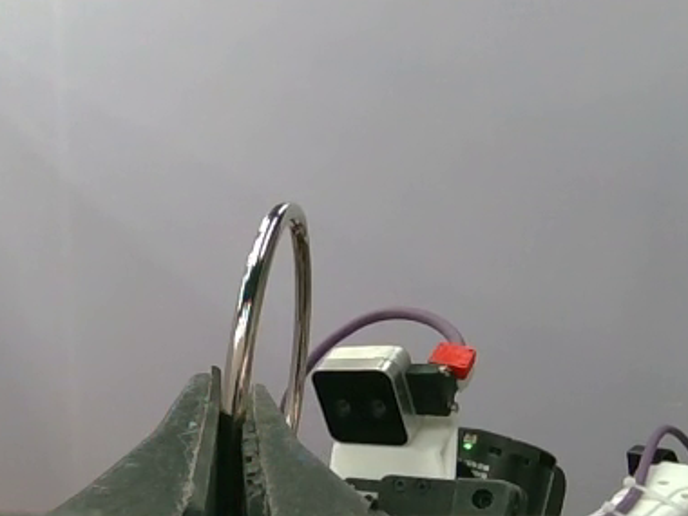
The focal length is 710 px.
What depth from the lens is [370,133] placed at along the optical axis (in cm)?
76.9

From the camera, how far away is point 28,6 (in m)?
0.827

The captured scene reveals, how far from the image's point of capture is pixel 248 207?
0.784m

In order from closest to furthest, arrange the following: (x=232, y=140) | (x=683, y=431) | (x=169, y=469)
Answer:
(x=169, y=469), (x=683, y=431), (x=232, y=140)

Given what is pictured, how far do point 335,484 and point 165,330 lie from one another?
734 mm

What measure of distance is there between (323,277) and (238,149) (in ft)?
0.560

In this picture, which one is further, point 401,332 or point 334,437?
point 401,332

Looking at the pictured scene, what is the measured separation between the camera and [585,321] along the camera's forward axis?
0.740 m

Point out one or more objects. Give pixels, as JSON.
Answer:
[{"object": "keyring", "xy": [270, 297]}]

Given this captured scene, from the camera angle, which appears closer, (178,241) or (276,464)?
(276,464)

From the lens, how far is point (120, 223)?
804 mm

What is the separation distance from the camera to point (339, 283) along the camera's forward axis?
770 millimetres

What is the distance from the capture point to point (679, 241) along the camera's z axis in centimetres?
73.4

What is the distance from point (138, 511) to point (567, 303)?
71.0 cm

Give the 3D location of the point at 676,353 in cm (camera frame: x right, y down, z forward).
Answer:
(31.8, 9.4, 73.0)

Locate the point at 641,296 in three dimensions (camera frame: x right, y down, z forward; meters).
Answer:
(0.287, 0.039, 0.735)

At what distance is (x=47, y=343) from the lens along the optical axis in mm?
813

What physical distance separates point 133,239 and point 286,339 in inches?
8.43
